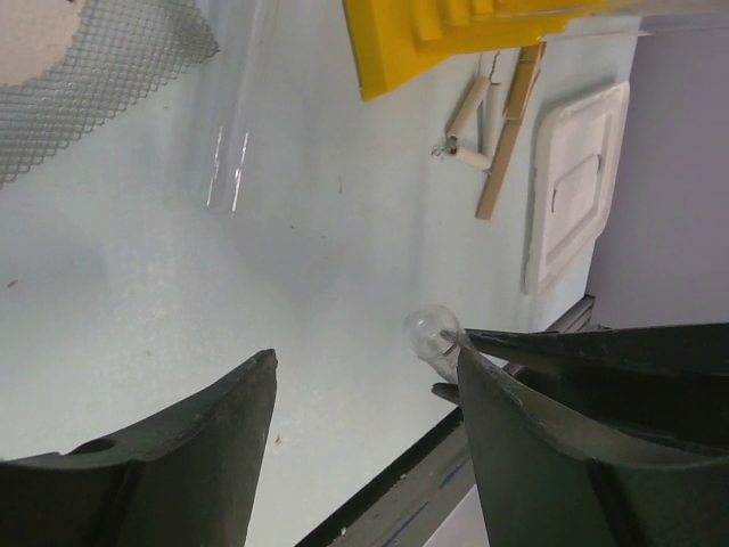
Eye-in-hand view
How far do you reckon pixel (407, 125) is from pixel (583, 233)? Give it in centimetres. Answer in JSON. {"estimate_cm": 44}
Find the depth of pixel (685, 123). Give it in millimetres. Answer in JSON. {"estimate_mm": 684}
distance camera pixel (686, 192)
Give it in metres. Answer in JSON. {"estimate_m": 0.70}
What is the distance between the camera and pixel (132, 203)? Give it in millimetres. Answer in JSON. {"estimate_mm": 163}
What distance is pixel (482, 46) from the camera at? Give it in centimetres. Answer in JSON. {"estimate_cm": 23}
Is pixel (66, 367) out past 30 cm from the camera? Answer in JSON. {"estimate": false}
